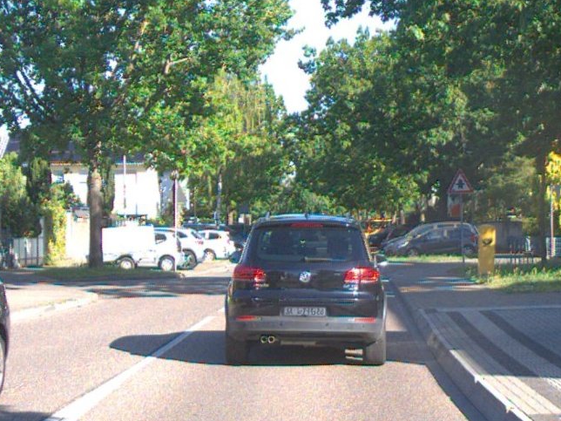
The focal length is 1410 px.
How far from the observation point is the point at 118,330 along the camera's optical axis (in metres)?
20.6

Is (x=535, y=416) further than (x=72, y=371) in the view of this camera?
No

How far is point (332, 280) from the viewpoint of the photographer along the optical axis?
15.1m

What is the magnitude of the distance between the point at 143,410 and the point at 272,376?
3095mm

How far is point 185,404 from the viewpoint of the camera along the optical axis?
12415 mm

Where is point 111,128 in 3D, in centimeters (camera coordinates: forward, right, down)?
(4299, -515, -239)

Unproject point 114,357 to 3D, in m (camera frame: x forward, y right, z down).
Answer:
(16.58, -1.96, 1.66)

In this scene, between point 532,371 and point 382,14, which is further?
point 382,14

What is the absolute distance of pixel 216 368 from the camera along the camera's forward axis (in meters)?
15.6

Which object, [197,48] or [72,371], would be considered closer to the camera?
[72,371]

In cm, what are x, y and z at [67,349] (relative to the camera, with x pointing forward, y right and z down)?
(1783, -270, 167)

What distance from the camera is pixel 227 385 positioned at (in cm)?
1395

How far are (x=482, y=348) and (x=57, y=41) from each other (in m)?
26.2

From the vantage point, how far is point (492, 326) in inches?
751

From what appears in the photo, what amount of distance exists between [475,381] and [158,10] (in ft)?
96.4

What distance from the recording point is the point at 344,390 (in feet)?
44.8

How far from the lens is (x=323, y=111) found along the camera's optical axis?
253 ft

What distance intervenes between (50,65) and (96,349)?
23198mm

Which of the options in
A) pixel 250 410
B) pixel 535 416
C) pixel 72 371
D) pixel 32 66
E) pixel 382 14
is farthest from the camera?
pixel 32 66

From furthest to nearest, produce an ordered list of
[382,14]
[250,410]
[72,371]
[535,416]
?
[382,14]
[72,371]
[250,410]
[535,416]

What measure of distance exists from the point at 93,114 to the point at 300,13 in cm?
726

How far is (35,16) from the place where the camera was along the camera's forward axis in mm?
46033

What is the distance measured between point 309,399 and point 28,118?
33.2 m
